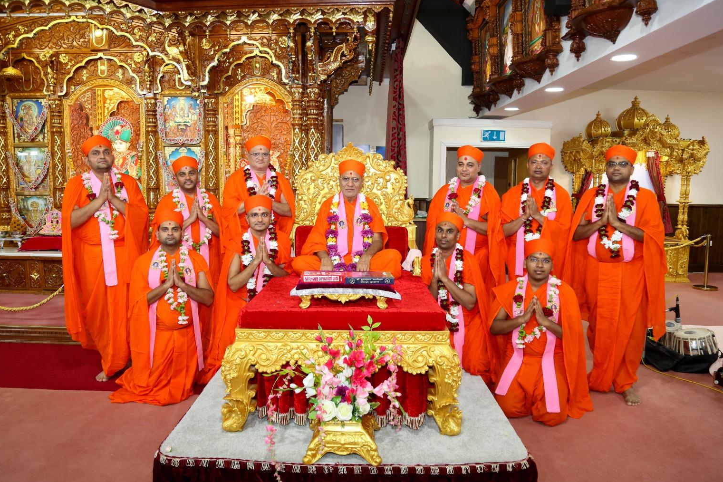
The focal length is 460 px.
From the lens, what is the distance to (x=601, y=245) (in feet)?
14.3

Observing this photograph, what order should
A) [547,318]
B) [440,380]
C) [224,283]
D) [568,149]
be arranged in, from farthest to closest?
1. [568,149]
2. [224,283]
3. [547,318]
4. [440,380]

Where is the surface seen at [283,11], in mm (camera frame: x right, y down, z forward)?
(-1087, -3195, 6314)

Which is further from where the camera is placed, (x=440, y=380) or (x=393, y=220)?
(x=393, y=220)

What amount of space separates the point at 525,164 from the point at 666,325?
243 inches

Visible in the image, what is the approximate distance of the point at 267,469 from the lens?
2.77m

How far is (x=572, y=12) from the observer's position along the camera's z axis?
5.24 metres

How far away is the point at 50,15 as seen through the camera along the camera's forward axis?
23.8 ft

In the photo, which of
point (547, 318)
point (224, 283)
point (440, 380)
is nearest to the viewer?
point (440, 380)

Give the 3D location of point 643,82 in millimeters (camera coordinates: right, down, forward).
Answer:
(5930, -3321, 9644)

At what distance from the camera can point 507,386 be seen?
382cm

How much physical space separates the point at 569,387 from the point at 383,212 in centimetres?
235

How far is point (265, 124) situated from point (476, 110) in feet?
18.0

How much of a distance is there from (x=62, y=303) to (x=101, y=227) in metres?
3.13

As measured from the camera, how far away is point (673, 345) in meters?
5.08

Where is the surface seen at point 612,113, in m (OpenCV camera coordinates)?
(5.86, -2.98, 10.70)

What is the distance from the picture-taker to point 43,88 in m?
7.64

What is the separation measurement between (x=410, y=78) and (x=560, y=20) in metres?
5.11

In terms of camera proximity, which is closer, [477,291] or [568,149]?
[477,291]

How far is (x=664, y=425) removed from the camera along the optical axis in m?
3.80

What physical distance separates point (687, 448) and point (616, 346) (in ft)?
3.22

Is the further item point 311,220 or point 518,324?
point 311,220

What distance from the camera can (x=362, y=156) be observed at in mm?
4881
